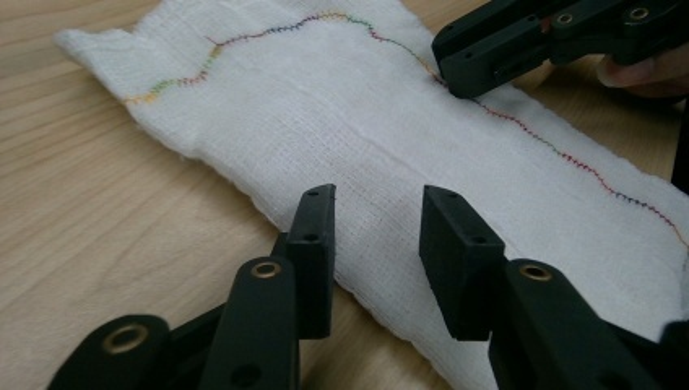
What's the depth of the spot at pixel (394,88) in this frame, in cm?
15.2 centimetres

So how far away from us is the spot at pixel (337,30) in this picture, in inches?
6.5 inches

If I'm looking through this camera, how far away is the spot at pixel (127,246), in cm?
10.1 centimetres

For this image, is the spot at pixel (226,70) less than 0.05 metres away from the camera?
no

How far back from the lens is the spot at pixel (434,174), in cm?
12.5 centimetres

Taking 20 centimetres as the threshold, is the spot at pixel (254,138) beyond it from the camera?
no

